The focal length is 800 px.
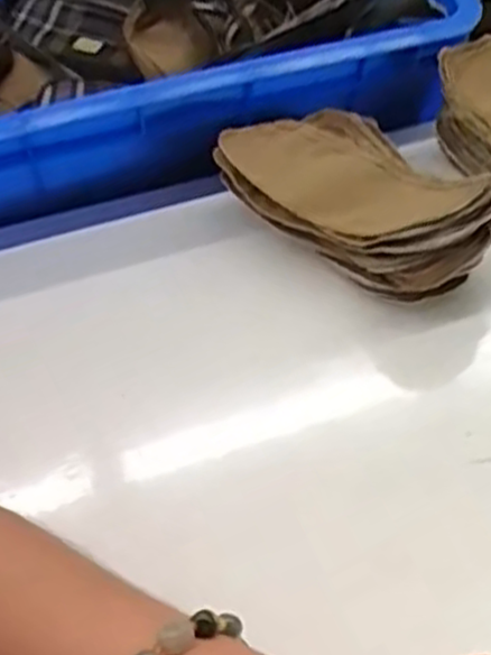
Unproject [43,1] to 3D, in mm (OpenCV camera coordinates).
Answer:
(-182, -287, 798)

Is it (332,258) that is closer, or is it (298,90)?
(332,258)

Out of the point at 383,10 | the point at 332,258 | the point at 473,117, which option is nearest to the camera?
the point at 332,258

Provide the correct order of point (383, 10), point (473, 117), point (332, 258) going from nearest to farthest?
point (332, 258) → point (473, 117) → point (383, 10)

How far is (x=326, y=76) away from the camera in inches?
24.13

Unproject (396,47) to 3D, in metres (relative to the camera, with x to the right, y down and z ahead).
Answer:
(0.107, -0.193, 0.607)

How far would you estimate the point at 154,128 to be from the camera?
603 millimetres

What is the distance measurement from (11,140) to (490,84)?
0.33 metres

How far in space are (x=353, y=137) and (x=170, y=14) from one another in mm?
245

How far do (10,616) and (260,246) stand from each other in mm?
342

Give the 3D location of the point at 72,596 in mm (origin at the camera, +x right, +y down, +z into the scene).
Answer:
(-60, 92, 267)

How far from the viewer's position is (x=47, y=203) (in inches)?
24.72

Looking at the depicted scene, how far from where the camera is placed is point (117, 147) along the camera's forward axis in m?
0.60

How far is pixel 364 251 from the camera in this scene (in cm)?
47.8

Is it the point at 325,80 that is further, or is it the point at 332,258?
the point at 325,80

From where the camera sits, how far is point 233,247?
22.00 inches

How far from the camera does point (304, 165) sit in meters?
0.55

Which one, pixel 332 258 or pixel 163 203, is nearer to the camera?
pixel 332 258

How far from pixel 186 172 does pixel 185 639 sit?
453 millimetres

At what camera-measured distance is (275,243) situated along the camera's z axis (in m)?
0.56

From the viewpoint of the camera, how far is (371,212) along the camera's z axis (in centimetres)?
50.9

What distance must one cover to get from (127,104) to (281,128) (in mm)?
106

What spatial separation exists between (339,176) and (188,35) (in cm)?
28.5
